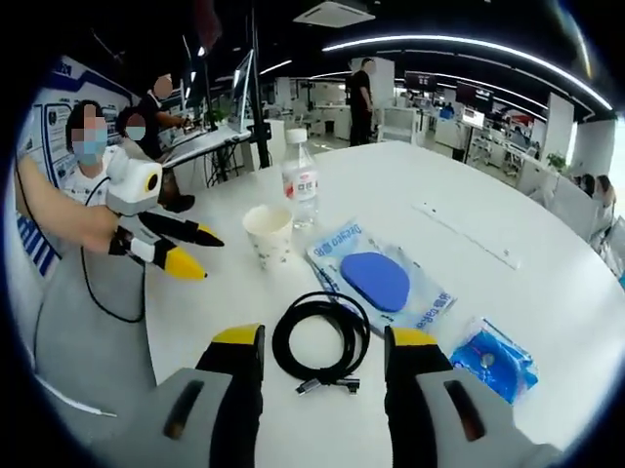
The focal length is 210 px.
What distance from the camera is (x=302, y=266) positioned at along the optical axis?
307 millimetres

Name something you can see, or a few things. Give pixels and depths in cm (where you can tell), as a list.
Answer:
- flat pale strip (464, 234): 35.2 cm
- clear wrapper (379, 278)
- small blue packet (494, 361)
- coiled black cable (320, 340)
- paper cup (268, 234): 24.5 cm
- white table (460, 205): 44.6 cm

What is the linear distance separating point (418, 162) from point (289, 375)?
0.794 meters

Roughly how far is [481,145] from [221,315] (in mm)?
4127

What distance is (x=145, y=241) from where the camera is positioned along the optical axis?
152 mm

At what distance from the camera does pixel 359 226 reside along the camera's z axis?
0.343 m

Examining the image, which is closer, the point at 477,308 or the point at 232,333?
the point at 232,333

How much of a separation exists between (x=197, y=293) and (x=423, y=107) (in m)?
3.755

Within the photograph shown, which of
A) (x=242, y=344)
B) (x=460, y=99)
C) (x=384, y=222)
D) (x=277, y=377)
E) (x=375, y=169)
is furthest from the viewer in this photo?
(x=460, y=99)

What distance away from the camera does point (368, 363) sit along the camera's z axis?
18.9 cm

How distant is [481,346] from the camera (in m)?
0.153

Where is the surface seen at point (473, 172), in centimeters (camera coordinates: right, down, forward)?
(64.8, -27.8, 67.0)

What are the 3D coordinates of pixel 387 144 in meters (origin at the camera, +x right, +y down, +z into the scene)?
(0.326, -0.458, 0.910)

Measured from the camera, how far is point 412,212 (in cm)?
41.8

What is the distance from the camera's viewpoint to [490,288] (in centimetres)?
24.4

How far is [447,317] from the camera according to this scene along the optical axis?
0.724 ft

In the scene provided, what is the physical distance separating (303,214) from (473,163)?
3.849m

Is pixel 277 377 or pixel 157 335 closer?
pixel 277 377
